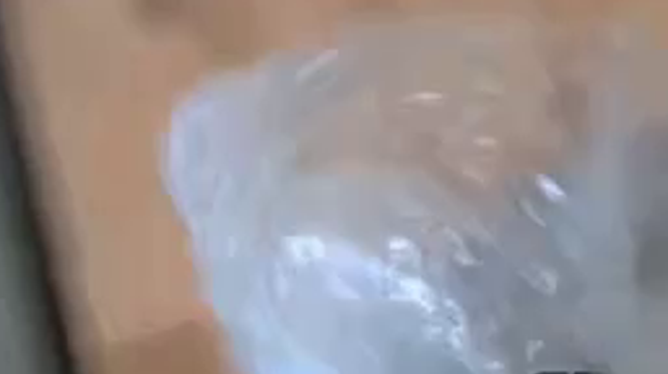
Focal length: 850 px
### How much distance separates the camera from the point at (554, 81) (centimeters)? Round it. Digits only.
22

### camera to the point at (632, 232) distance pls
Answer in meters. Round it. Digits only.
0.20

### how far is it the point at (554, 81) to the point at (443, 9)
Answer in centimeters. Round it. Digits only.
4

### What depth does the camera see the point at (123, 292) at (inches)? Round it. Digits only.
11

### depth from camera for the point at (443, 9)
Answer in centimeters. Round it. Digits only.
23

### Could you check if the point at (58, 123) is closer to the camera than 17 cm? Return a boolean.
False

